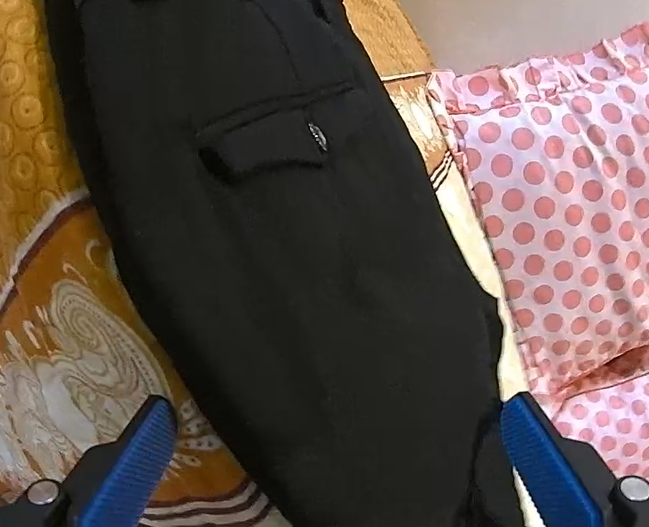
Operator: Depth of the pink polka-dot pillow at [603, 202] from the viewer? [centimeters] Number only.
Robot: 48.4
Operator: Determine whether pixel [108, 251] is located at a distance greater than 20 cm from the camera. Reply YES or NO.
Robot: NO
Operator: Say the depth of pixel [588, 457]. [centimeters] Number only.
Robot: 7.3
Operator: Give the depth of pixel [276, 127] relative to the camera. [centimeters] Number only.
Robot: 13.8
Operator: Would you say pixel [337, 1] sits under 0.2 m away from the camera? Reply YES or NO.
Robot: NO
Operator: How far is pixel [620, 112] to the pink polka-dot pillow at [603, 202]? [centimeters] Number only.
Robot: 12.5
